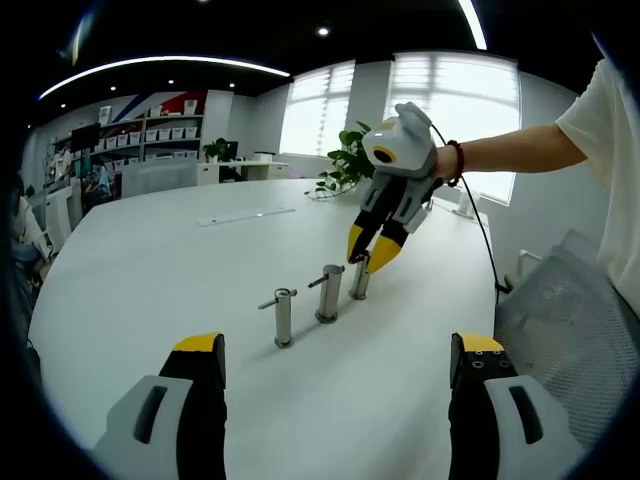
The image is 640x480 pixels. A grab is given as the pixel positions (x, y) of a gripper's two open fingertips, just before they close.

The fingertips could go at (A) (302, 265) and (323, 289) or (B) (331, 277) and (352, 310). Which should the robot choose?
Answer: B

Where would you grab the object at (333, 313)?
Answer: [[307, 280], [347, 311]]

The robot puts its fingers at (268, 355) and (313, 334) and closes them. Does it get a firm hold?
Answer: No

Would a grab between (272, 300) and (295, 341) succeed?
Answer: Yes

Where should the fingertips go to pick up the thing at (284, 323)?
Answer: [[246, 327], [303, 318]]

